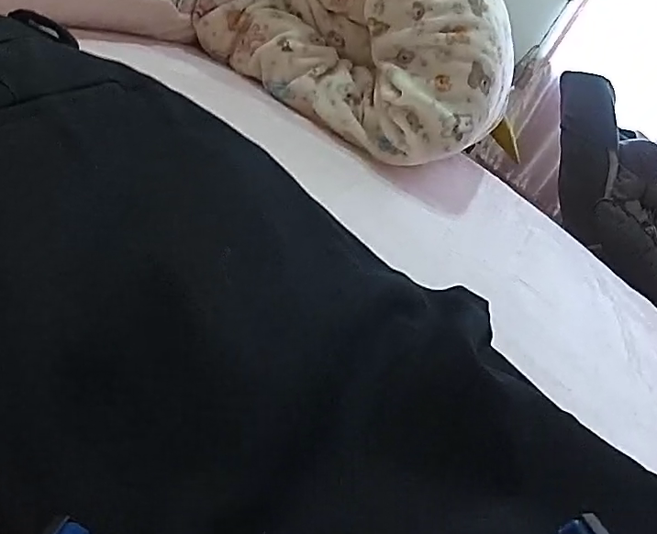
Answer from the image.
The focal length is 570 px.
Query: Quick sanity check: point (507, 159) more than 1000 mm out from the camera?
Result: Yes.
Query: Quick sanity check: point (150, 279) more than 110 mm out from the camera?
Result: Yes.
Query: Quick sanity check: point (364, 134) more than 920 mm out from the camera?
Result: No.
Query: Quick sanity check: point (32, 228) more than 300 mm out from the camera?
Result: No.
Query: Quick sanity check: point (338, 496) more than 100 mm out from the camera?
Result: Yes.
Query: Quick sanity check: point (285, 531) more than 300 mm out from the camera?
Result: No.
